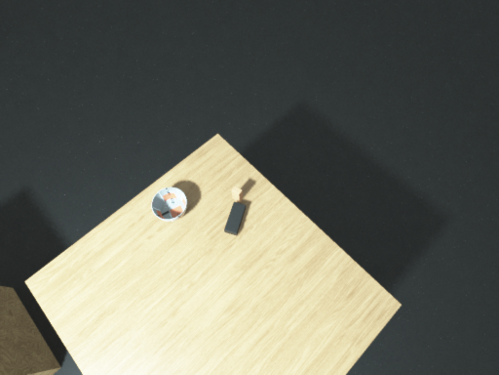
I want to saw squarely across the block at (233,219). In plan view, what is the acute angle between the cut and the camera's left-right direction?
Roughly 17 degrees.
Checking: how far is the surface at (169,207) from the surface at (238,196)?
Roughly 223mm.
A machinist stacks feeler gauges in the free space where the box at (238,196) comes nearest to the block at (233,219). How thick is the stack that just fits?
Roughly 10mm.
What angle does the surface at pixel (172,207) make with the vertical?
Roughly 90 degrees.
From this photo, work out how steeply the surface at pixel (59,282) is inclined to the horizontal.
Roughly 0 degrees.
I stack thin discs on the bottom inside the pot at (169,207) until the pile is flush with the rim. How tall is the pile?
Roughly 51mm.
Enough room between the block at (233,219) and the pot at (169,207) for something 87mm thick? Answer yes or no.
Yes.
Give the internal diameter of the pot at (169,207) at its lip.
Roughly 101mm.
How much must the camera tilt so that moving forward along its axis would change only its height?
Roughly 24 degrees.
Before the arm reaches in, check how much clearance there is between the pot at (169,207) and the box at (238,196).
Roughly 138mm.
